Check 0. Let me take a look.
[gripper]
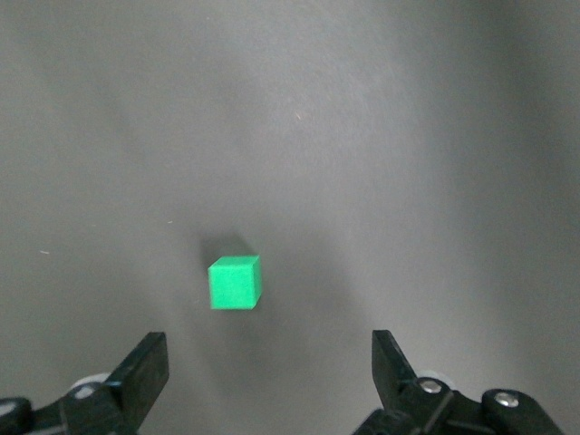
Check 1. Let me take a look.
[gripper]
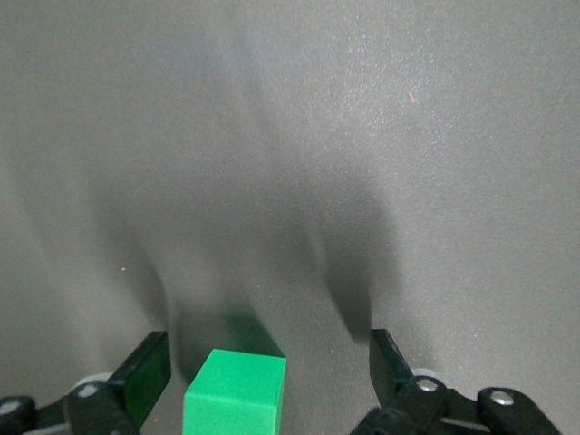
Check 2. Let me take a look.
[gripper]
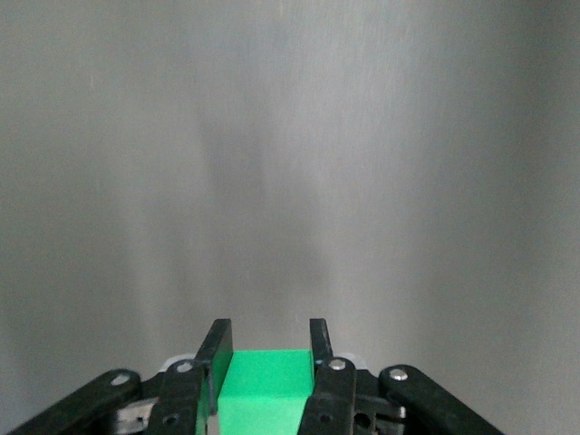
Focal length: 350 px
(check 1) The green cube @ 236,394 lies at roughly 13 cm from the camera.
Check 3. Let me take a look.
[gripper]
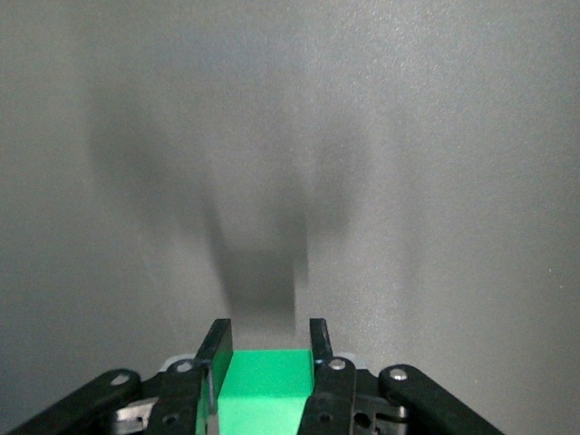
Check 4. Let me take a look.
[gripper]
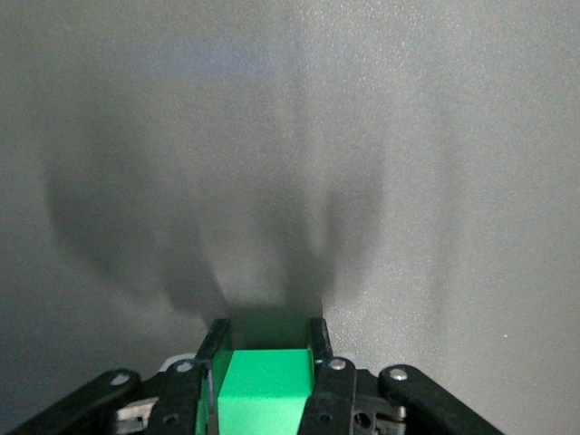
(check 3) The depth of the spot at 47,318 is 21 cm.
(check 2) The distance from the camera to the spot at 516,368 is 29 cm.
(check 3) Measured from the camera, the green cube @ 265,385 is 13 cm away.
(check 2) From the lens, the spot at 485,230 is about 27 cm away.
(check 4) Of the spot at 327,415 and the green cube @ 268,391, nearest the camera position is the spot at 327,415.
